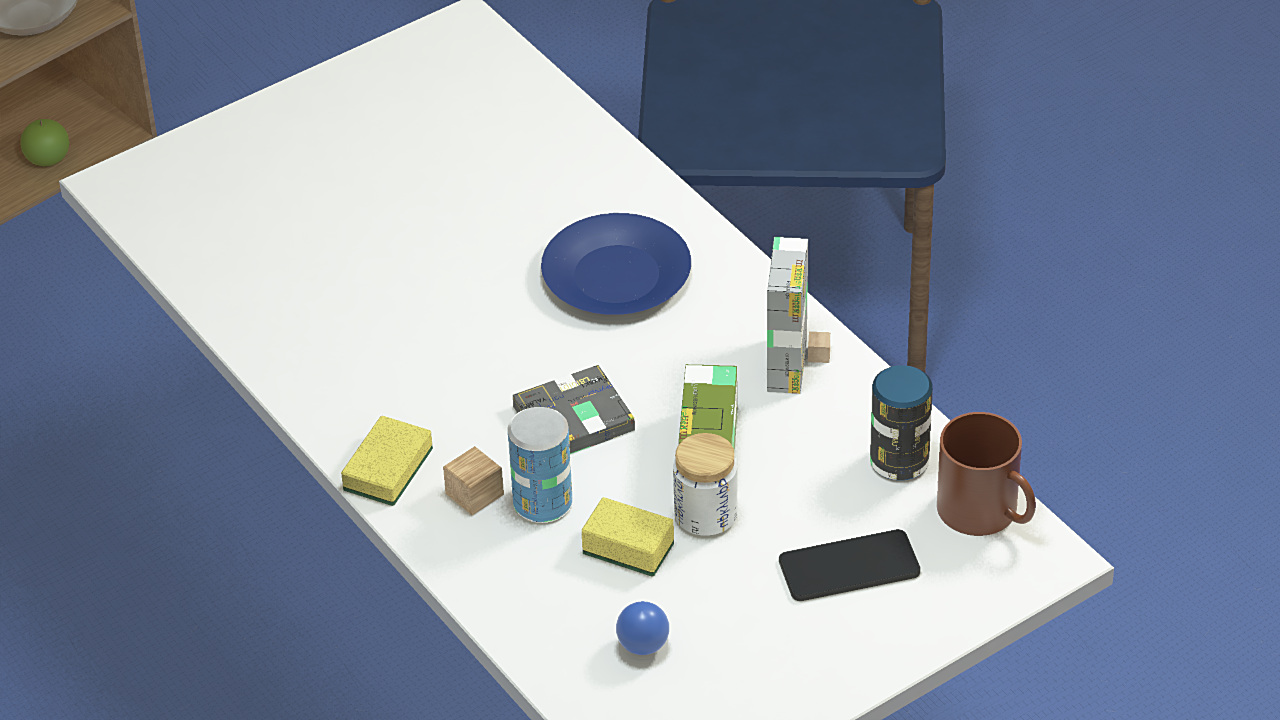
* **point-to-point distance the can located at x=540, y=464–the mug located at x=981, y=475:** 0.47 m
* **depth reading for the can located at x=540, y=464:** 3.60 m
* **the box located at x=787, y=315 distance from viewpoint:** 3.72 m
